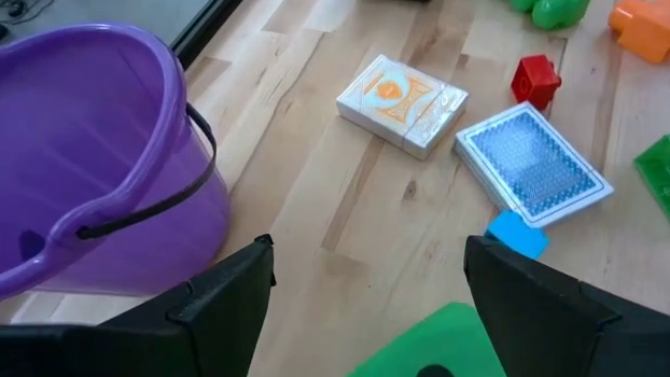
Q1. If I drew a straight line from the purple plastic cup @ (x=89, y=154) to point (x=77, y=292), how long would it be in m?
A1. 0.122 meters

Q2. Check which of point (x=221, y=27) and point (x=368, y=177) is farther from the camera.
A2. point (x=221, y=27)

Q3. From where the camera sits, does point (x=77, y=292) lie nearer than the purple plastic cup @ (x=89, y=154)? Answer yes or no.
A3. yes

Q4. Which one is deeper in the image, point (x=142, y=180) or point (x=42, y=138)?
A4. point (x=42, y=138)

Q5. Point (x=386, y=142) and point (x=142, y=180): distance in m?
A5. 0.196 meters

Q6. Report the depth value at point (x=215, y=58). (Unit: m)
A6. 0.387 meters

